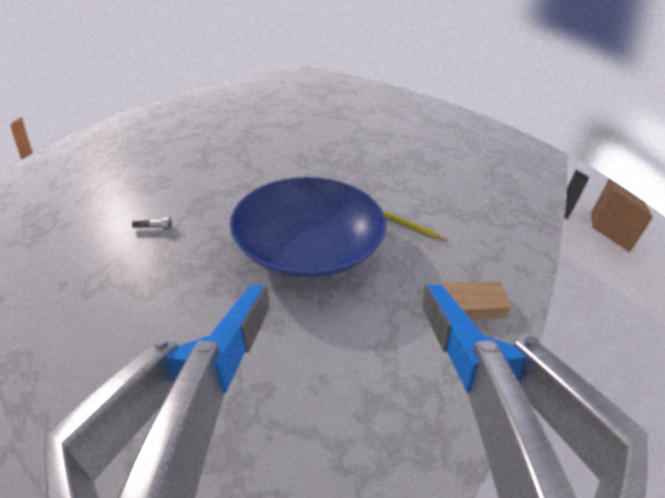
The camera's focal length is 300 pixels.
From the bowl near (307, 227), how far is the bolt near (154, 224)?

7.4 inches

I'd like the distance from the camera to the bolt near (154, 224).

12.6 inches

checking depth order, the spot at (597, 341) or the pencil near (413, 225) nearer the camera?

the pencil near (413, 225)

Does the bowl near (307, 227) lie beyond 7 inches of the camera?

yes

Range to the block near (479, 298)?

10.2 inches

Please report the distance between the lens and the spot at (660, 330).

40.8 inches

